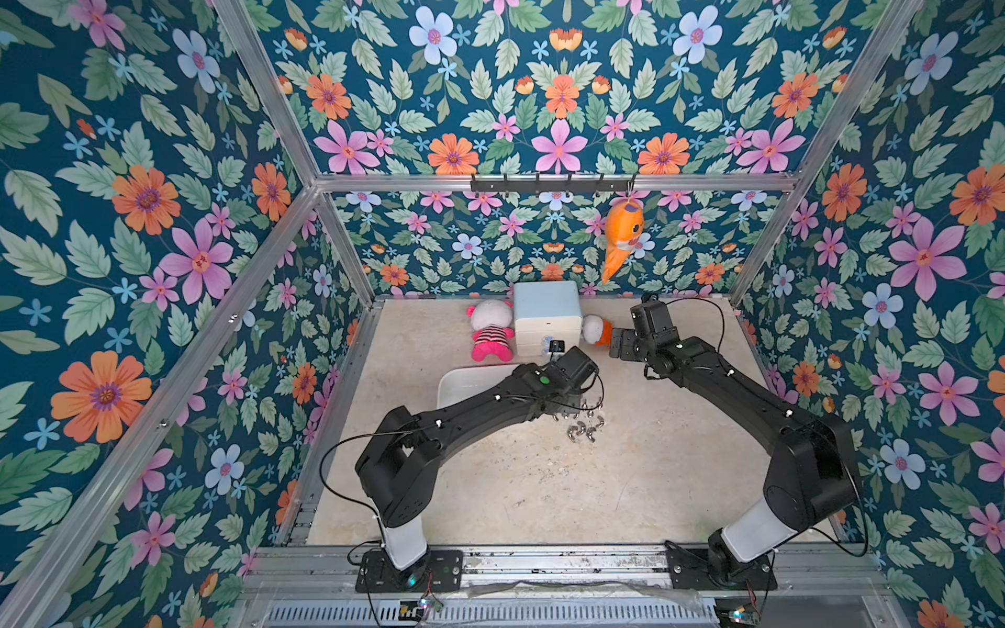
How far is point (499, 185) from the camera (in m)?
0.933
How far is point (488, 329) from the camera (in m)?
1.062
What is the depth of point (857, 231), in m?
0.804
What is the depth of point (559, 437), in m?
0.935
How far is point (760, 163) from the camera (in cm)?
92.9
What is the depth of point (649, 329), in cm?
69.4
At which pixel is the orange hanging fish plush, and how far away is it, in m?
(625, 215), 0.935 m
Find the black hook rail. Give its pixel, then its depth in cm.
(601, 186), 93.4 cm
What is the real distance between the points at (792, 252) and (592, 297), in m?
0.557
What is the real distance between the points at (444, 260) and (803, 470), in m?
0.993
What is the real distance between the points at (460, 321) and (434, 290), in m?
0.164
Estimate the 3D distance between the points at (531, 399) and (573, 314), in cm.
43.5
